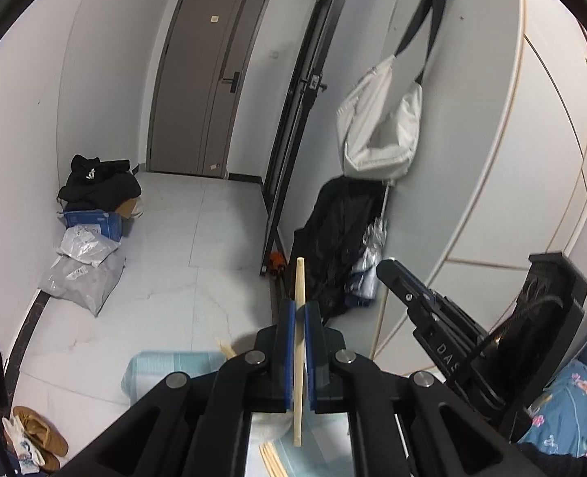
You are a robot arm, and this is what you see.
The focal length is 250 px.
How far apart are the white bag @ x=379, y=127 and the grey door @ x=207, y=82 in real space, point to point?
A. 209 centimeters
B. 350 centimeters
A. 209 centimeters
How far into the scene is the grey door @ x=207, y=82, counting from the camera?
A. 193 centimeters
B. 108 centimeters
A. 193 centimeters
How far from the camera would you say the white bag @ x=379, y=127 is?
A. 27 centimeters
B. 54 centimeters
B. 54 centimeters
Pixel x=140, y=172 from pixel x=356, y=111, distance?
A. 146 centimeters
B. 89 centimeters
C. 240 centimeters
C. 240 centimeters
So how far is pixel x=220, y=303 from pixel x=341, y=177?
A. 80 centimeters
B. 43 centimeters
A. 80 centimeters
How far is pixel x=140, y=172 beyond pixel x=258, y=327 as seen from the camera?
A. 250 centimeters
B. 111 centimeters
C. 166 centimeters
B. 111 centimeters
